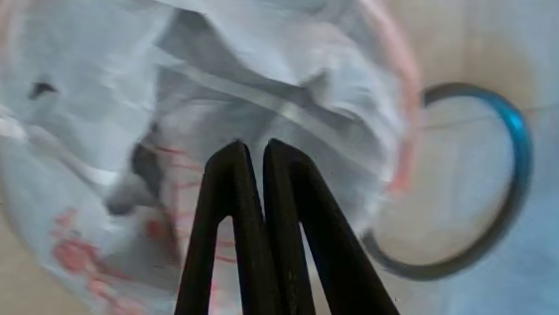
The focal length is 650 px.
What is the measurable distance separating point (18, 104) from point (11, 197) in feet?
0.17

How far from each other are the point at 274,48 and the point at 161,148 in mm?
143

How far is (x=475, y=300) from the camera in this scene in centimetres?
93.2

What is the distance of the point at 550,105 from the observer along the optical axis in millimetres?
854

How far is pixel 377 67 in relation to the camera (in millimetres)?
393

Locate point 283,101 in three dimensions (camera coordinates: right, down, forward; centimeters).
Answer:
(0.1, -3.9, 46.5)

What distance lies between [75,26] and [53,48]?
0.02 meters

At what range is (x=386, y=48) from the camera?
386mm

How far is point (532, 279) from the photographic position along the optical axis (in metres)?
0.96

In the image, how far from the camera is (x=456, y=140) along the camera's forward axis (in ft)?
2.73

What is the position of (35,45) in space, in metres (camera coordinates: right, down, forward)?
(-0.130, -0.060, 0.331)

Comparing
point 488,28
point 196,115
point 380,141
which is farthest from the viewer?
point 488,28

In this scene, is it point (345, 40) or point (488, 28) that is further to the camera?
point (488, 28)

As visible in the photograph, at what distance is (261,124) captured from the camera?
473 millimetres

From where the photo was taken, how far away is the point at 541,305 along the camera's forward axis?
98.9cm

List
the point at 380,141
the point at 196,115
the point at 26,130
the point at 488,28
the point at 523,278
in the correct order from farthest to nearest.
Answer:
the point at 523,278
the point at 488,28
the point at 196,115
the point at 380,141
the point at 26,130

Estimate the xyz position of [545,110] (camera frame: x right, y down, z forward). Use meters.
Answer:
(0.328, -0.057, 0.849)

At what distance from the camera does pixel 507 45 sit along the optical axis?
2.609 ft

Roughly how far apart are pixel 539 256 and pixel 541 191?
0.349ft

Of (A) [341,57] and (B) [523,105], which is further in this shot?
(B) [523,105]

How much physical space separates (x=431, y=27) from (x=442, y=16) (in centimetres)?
1.8

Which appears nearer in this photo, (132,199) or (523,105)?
(132,199)

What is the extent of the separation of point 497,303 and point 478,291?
46 mm
